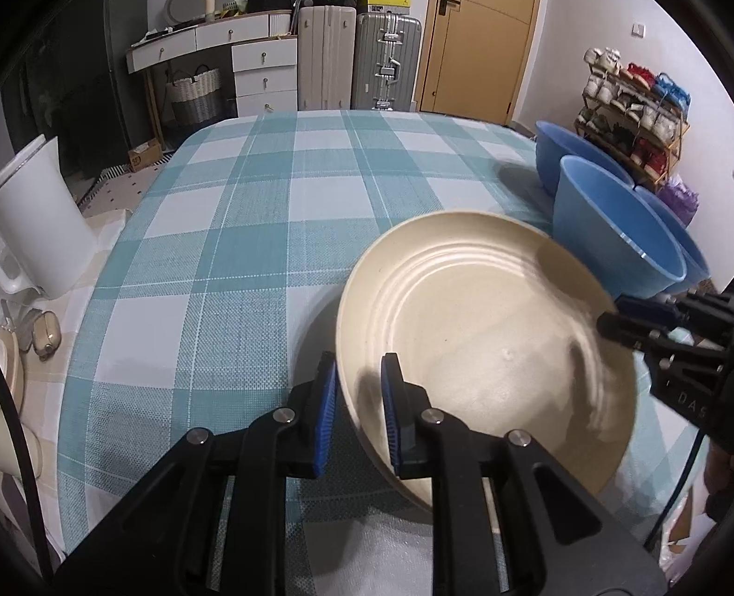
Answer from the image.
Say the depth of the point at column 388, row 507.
It's roughly 0.138 meters from the lens.
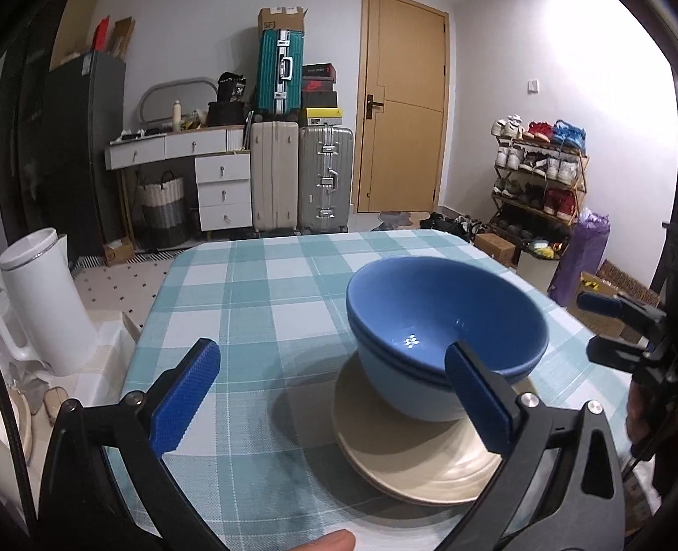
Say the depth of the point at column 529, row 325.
It's roughly 0.229 meters from the lens.
